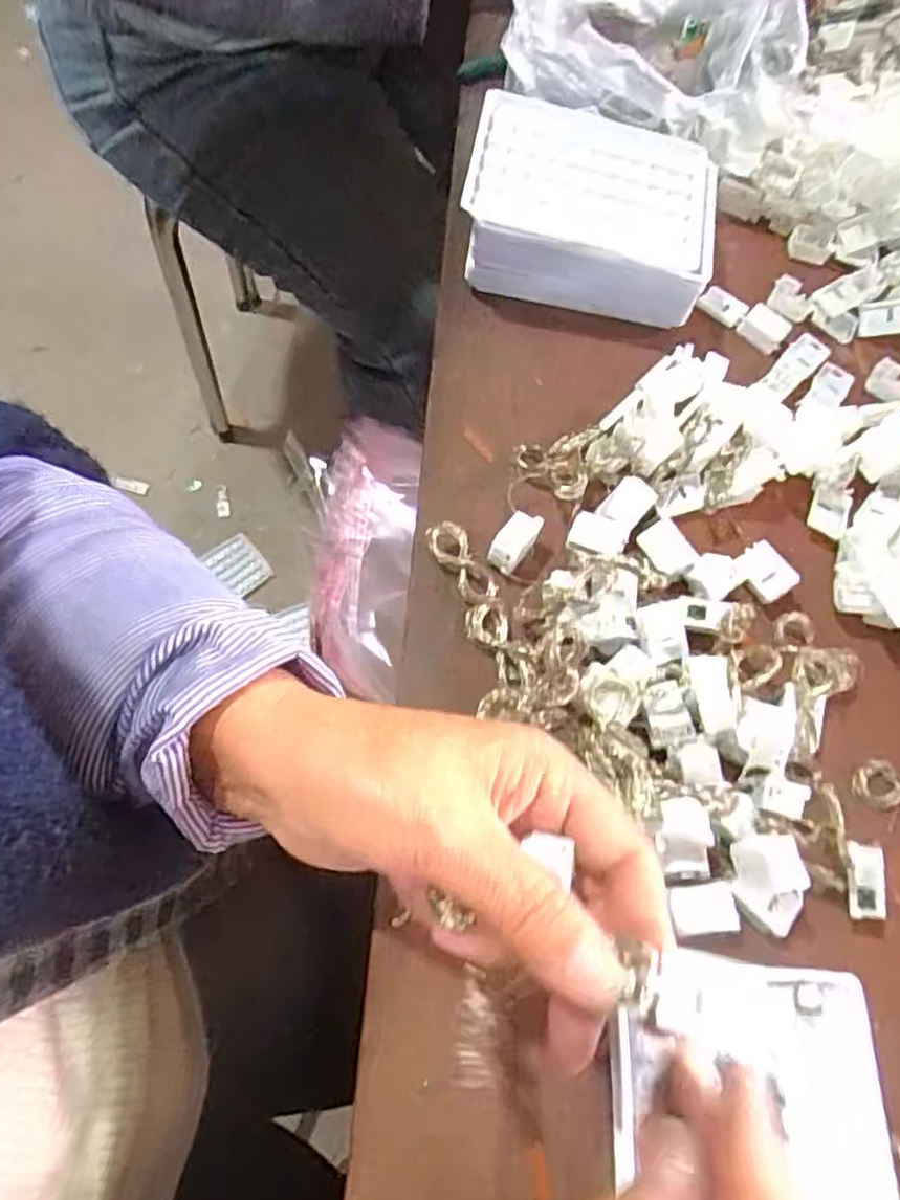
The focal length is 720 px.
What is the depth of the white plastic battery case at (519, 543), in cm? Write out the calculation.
Endpoints: (538, 515), (497, 569)
Actual size: about 3.3 cm
Size in the image = sqrt((538 - 497)^2 + (569 - 515)^2) = 68 px
Depth = focal length * actual size / size in the image = 720 * 3.3 / 68 = 34.9 cm
